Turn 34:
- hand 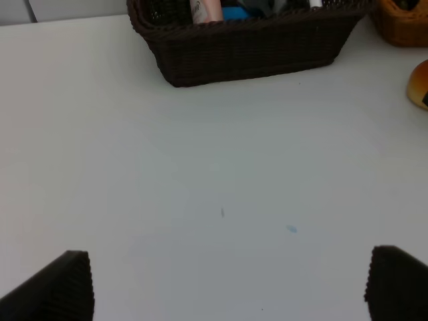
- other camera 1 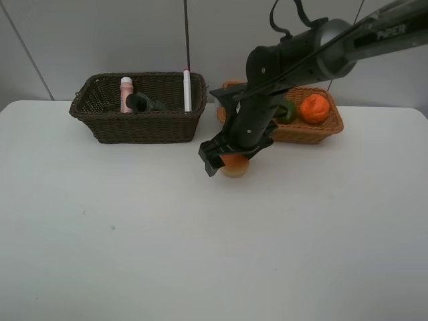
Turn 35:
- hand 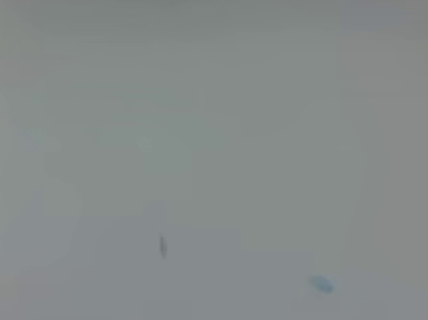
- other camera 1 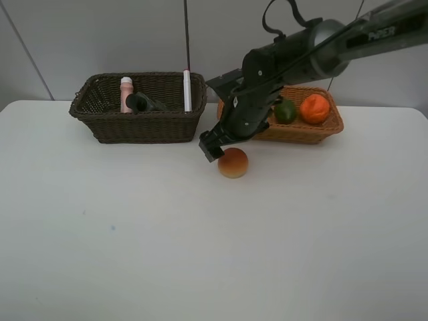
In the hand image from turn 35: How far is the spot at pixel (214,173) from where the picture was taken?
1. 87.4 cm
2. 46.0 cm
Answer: 2. 46.0 cm
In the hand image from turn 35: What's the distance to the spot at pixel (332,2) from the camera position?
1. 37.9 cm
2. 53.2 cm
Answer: 2. 53.2 cm
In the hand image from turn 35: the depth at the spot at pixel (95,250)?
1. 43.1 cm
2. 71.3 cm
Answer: 1. 43.1 cm
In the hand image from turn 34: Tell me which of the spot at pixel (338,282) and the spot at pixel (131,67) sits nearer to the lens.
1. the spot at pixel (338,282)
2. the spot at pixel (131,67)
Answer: 1. the spot at pixel (338,282)
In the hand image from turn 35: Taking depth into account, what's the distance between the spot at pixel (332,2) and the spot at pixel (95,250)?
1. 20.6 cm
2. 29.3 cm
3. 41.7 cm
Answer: 1. 20.6 cm
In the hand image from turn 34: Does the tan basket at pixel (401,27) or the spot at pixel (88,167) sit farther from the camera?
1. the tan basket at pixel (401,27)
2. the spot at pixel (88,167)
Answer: 1. the tan basket at pixel (401,27)
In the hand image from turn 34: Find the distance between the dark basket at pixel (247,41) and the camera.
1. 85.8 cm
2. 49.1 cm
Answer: 2. 49.1 cm
